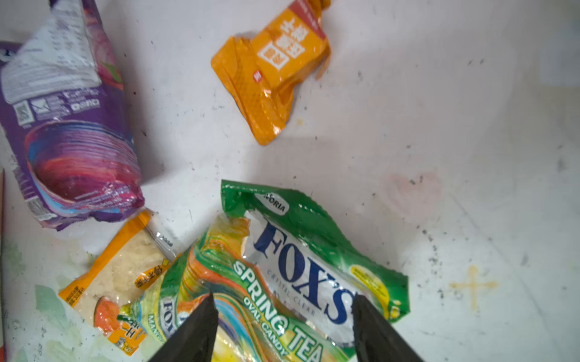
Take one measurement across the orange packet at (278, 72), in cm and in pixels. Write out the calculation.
Physical size ≈ 7.0 cm
Opposite edges: (235, 99), (328, 42)
Apparent size = sqrt((328 - 235)^2 + (99 - 42)^2) = 109 px
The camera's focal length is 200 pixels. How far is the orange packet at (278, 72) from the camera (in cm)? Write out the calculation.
Distance from the camera = focal length * physical size / apparent size = 200 * 7.0 / 109 = 12.8 cm
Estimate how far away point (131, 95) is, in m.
0.166
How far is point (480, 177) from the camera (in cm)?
12.4
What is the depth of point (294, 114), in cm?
14.2
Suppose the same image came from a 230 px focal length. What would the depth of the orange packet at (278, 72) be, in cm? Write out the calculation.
Distance from the camera = focal length * physical size / apparent size = 230 * 7.0 / 109 = 14.8 cm
